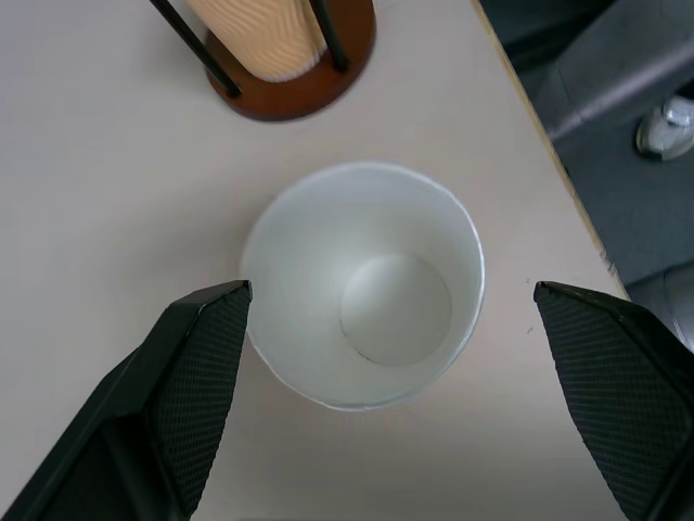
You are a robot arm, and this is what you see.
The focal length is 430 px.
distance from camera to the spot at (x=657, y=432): 6.5 cm.
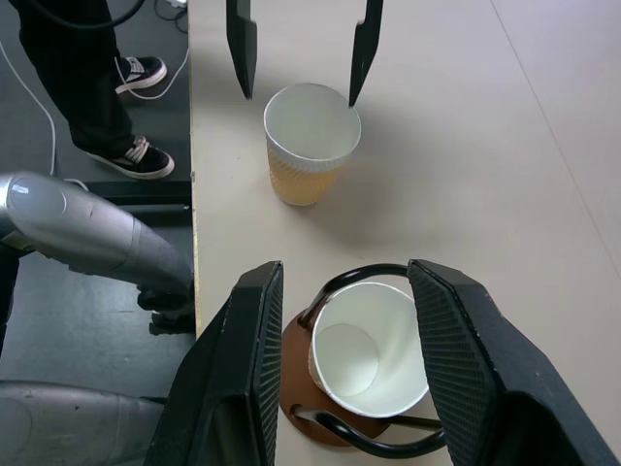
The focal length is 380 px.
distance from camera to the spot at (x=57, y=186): 41.0 cm.
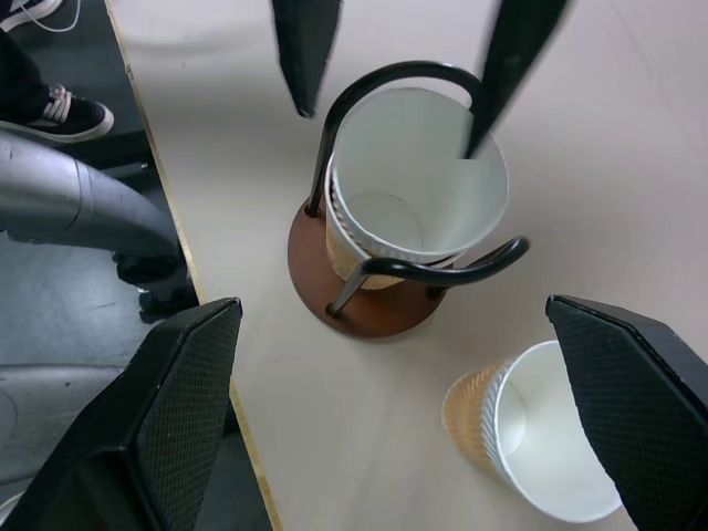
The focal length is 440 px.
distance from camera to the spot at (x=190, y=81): 30.6 cm.
